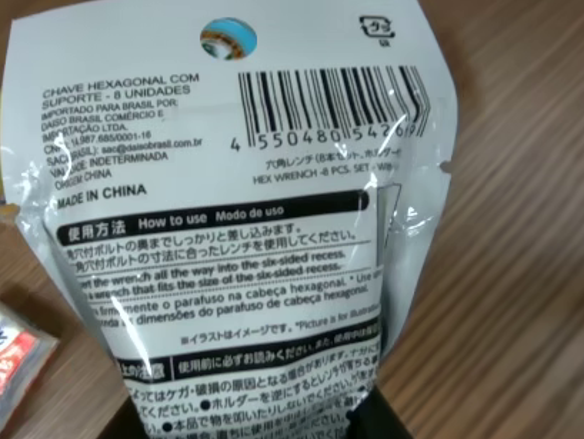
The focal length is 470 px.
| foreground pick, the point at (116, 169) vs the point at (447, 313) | the point at (116, 169) |
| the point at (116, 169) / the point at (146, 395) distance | 33 mm |
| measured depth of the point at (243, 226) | 68 mm |
